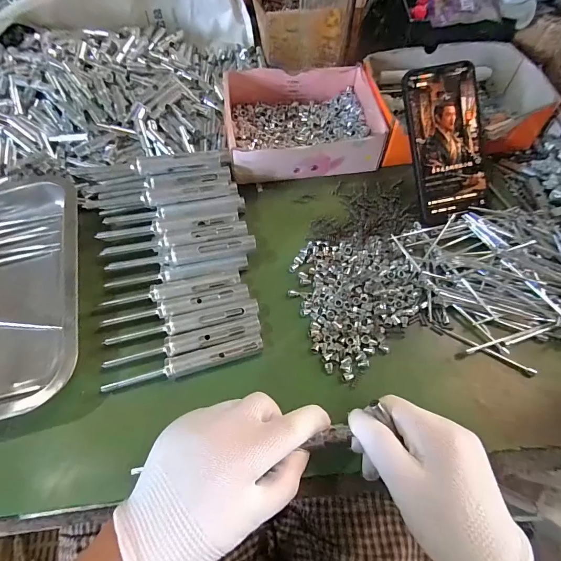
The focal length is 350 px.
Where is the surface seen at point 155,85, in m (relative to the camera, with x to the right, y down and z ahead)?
(-0.161, -0.251, 0.448)

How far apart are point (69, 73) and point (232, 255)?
0.323 meters

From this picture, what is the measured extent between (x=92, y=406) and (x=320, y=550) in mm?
272

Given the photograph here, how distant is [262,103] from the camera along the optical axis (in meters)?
0.455

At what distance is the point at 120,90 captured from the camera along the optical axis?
0.443 meters

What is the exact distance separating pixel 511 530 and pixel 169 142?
0.486 m

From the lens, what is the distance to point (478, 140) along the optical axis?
1.222 feet

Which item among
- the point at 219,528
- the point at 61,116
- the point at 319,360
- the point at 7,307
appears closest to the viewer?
the point at 219,528

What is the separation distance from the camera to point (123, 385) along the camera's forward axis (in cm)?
30.6

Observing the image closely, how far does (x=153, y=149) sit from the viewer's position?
435mm

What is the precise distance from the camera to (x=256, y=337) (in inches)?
12.68

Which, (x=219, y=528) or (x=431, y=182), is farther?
(x=431, y=182)

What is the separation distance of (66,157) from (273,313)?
0.320 m

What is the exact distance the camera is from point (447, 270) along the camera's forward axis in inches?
13.65

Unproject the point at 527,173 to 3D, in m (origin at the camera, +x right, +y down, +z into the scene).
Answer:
(0.296, -0.128, 0.418)

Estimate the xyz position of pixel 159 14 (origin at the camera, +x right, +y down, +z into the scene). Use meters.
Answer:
(-0.185, -0.405, 0.530)

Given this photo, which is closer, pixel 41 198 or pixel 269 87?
pixel 41 198

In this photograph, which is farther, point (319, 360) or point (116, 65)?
point (116, 65)

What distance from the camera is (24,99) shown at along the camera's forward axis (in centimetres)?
43.2

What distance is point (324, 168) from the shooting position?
40.7 centimetres

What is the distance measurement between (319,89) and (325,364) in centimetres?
35.0

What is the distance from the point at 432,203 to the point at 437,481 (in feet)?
0.898

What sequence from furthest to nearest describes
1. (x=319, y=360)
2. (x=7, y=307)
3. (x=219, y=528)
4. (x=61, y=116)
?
(x=61, y=116)
(x=7, y=307)
(x=319, y=360)
(x=219, y=528)
